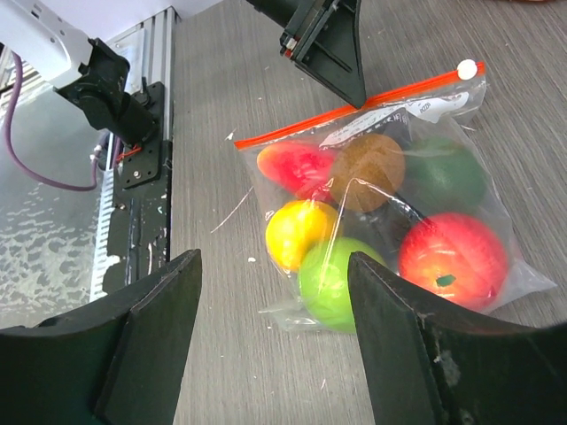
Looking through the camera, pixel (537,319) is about 27.8 cm away.
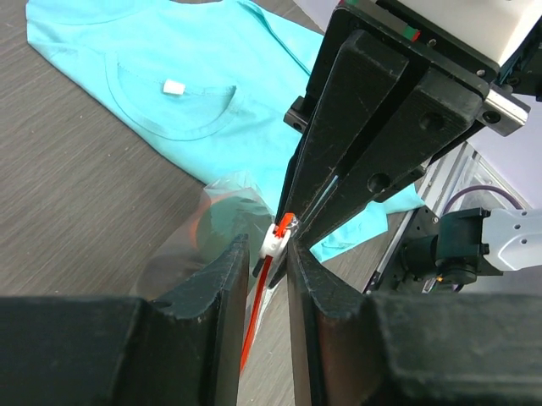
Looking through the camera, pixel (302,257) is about 11.3 cm away.
